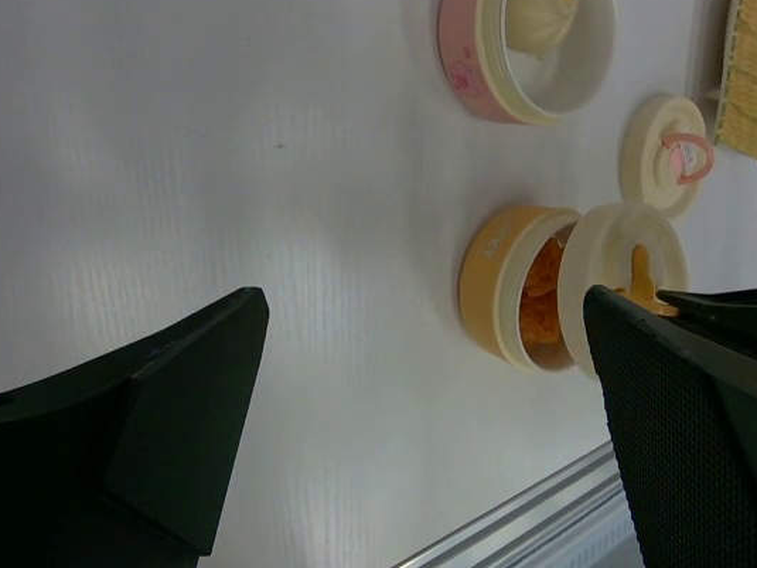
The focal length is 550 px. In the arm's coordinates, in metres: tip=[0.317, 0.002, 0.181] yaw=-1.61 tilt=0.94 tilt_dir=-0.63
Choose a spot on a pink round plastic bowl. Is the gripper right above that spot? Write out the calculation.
Pink round plastic bowl: pixel (466, 30)
Spot straight below the gripper: (228, 232)
Gap right in the image ≈ 0.130 m
Gap up in the image ≈ 0.108 m
Image right, in the arm's axes = (cos(yaw), sin(yaw)) = (cos(-1.61), sin(-1.61)) = (-0.039, -0.999)
Image up, in the arm's axes = (-sin(yaw), cos(yaw)) = (0.999, -0.039)
Move = gap right * image right + gap up * image up = 0.130 * (-0.039, -0.999) + 0.108 * (0.999, -0.039) = (0.103, -0.134) m
Goal = tip + move = (0.317, 0.002) + (0.103, -0.134) = (0.420, -0.132) m
Distance to move = sqrt(0.103^2 + (-0.134)^2) = 0.169 m
Lined up (within 0.02 m)? 0.169 >= 0.02, so no
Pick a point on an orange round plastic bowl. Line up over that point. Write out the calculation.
Orange round plastic bowl: pixel (501, 278)
Spot straight below the gripper: (228, 232)
Gap right in the image ≈ 0.161 m
Gap up in the image ≈ -0.040 m
Image right, in the arm's axes = (cos(yaw), sin(yaw)) = (cos(-1.61), sin(-1.61)) = (-0.039, -0.999)
Image up, in the arm's axes = (-sin(yaw), cos(yaw)) = (0.999, -0.039)
Move = gap right * image right + gap up * image up = 0.161 * (-0.039, -0.999) + (-0.040) * (0.999, -0.039) = (-0.046, -0.159) m
Goal = tip + move = (0.317, 0.002) + (-0.046, -0.159) = (0.271, -0.157) m
Distance to move = sqrt((-0.046)^2 + (-0.159)^2) = 0.166 m
Already lined up (within 0.02 m)? 0.166 >= 0.02, so no
